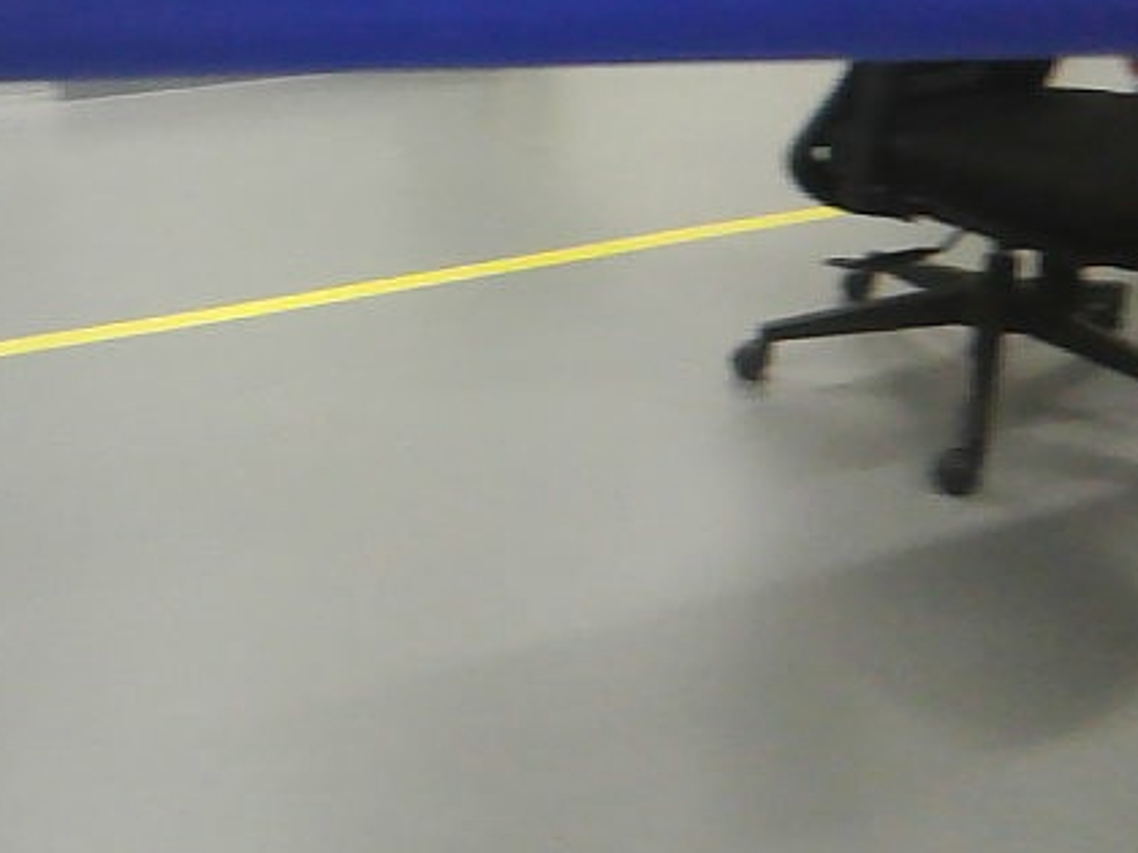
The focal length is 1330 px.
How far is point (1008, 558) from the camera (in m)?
1.612
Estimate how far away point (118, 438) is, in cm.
192.8
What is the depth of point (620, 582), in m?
1.593
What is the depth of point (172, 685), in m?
1.444
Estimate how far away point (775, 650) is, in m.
1.472
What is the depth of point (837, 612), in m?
1.518
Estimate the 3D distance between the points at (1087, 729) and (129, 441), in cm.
127.3
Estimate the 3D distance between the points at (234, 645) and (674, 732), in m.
0.493
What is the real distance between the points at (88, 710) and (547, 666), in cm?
49.2
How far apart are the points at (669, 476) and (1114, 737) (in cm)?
64.1
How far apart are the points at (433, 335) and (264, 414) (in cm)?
36.6
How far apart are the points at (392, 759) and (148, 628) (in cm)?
36.4
